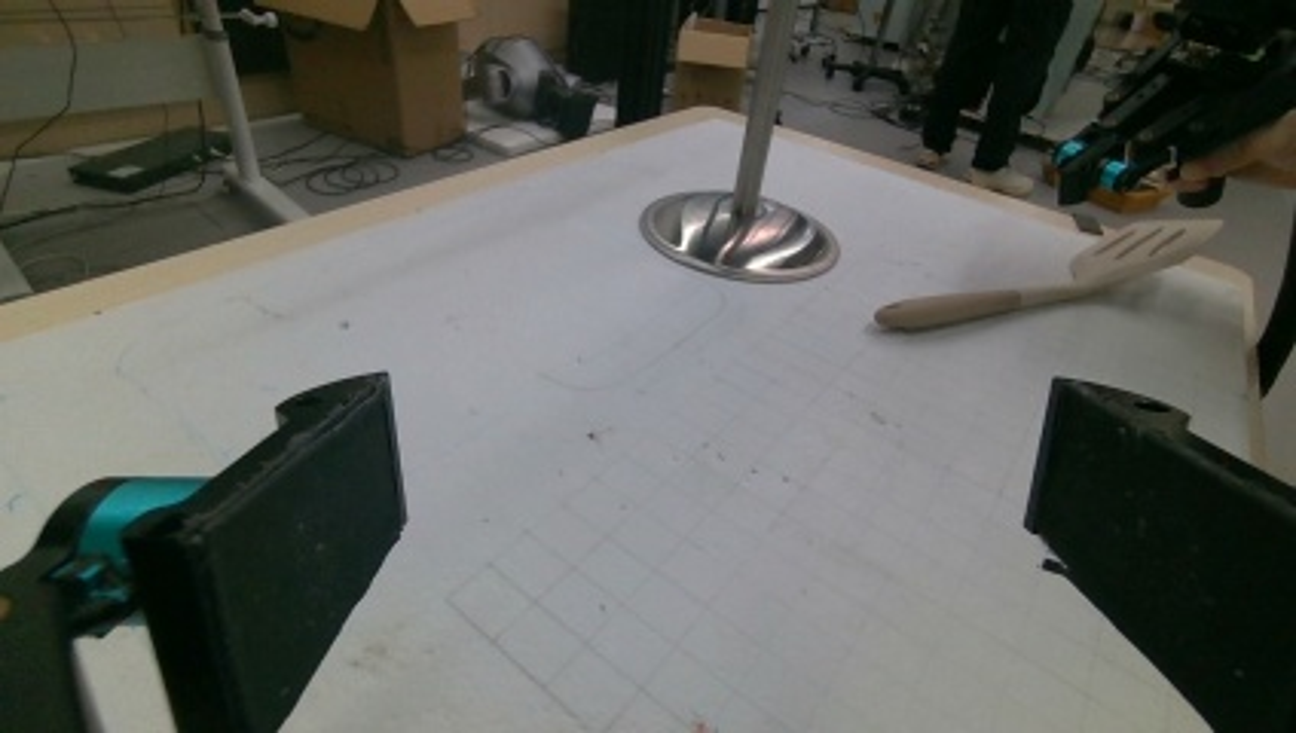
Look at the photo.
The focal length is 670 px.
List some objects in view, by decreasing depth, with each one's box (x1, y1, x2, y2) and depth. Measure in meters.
metal stand: [822, 0, 911, 95]; 3.534 m
cardboard box: [672, 15, 752, 113]; 2.668 m
cardboard box: [260, 0, 474, 156]; 2.055 m
black laptop: [67, 128, 232, 192]; 1.815 m
metal stand: [199, 0, 309, 223]; 1.782 m
metal stand: [0, 241, 34, 302]; 1.327 m
slotted spatula: [874, 220, 1223, 330]; 0.484 m
metal stand: [642, 0, 838, 281]; 0.481 m

